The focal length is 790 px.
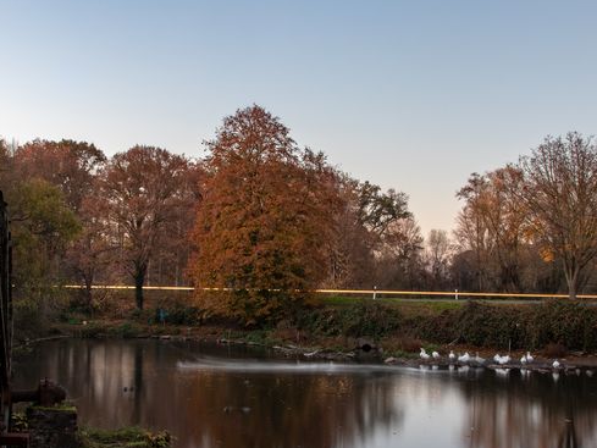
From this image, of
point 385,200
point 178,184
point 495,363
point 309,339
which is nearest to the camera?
point 495,363

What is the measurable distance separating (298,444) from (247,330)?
20620mm

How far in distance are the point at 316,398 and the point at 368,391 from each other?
85.5 inches

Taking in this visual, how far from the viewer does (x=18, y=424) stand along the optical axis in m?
9.56

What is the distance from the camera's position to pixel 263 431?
55.6ft

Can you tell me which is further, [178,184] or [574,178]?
[178,184]

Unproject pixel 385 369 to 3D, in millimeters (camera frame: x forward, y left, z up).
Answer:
(27495, -3035, -5097)

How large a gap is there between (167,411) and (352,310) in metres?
16.9

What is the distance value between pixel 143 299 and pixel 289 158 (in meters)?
12.6

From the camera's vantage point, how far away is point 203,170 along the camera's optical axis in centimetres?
3903

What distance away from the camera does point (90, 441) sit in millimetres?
9925

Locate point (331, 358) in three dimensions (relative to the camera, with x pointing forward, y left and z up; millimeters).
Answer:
(30224, -1267, -5180)

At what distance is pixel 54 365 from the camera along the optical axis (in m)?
26.2

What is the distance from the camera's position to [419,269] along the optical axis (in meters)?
48.4

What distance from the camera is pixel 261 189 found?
34.5m

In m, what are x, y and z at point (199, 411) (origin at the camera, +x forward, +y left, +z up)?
(18.82, 2.39, -4.54)

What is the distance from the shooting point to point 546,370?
27.3m

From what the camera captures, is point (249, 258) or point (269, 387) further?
point (249, 258)

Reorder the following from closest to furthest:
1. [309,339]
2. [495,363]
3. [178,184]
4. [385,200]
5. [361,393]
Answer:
[361,393] → [495,363] → [309,339] → [178,184] → [385,200]

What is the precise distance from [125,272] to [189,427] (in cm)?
2418

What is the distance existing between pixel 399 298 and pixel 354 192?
10659 millimetres

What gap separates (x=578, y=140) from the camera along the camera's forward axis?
3619 centimetres

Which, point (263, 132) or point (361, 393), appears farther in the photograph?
point (263, 132)
